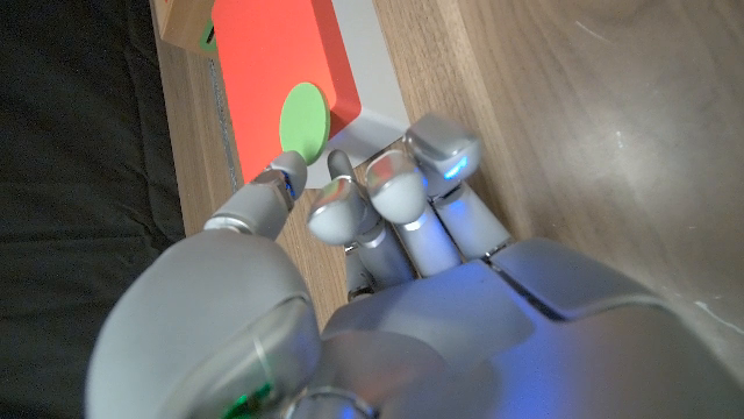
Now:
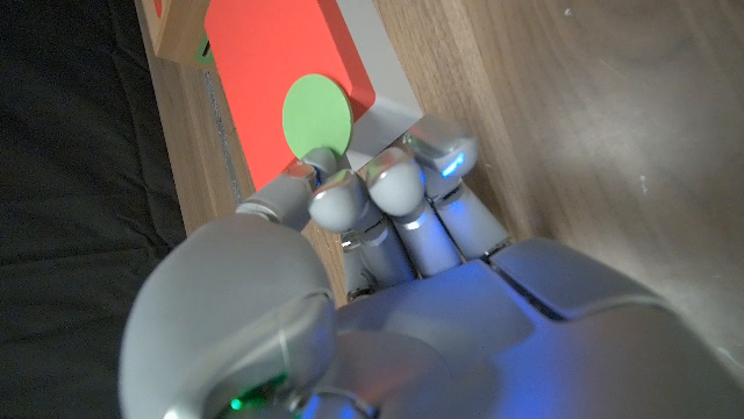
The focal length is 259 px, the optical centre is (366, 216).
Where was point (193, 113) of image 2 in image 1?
[197, 105]
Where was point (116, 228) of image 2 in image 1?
[116, 216]
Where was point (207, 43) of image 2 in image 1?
[211, 30]
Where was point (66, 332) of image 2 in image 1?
[58, 315]
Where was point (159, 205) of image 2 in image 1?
[160, 196]
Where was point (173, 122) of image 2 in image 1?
[178, 116]
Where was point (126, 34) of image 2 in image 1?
[138, 33]
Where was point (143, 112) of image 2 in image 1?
[149, 106]
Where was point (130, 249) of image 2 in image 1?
[128, 237]
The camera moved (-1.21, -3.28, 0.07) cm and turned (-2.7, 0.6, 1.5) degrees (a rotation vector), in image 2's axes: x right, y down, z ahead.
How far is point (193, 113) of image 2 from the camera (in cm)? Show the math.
Match in image 1: (197, 105)
Lens distortion: small, but non-square pixels can throw off triangulation
Depth by eye ≈ 46.5 cm
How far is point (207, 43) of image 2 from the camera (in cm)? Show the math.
Match in image 1: (211, 30)
Lens distortion: small, but non-square pixels can throw off triangulation
Depth by eye ≈ 30.5 cm
